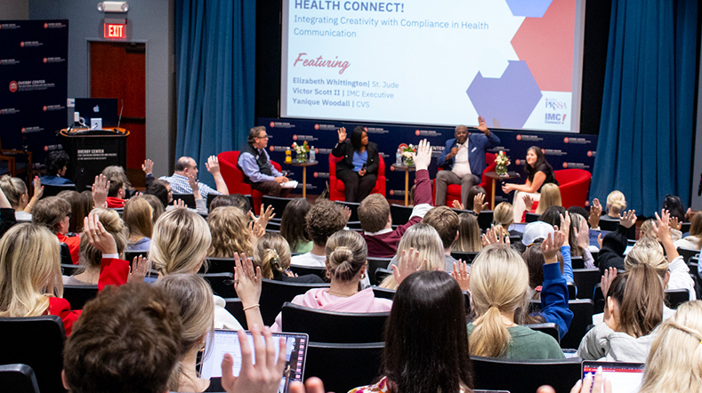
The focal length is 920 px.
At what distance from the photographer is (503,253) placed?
3.20 m

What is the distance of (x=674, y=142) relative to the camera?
10796mm

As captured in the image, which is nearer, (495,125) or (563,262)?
(563,262)

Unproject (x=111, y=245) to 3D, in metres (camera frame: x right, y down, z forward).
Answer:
(-0.97, 0.20, 3.80)

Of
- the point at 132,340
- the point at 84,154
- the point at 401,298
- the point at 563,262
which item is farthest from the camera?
the point at 84,154

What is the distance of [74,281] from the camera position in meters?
4.11

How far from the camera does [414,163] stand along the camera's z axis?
430 inches

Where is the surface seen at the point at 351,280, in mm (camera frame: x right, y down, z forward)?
(1, 342, 3734)

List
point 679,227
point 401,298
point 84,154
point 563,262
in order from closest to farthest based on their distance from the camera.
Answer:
point 401,298 < point 563,262 < point 679,227 < point 84,154

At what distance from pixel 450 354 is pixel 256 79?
398 inches

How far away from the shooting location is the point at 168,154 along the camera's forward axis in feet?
39.8

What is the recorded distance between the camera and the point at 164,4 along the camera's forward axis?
11.8m

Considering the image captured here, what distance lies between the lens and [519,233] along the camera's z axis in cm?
678

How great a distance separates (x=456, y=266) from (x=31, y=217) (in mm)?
3450

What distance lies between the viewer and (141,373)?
1633mm

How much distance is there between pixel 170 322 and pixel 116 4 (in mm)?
10813

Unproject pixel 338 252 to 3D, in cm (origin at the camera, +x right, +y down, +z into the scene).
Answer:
(-5, 23, 369)

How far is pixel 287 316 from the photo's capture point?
3.45 metres

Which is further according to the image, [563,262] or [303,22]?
[303,22]

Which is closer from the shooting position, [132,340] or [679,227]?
[132,340]

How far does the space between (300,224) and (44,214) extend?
1.39m

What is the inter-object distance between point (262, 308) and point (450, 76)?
304 inches

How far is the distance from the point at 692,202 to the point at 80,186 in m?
7.15
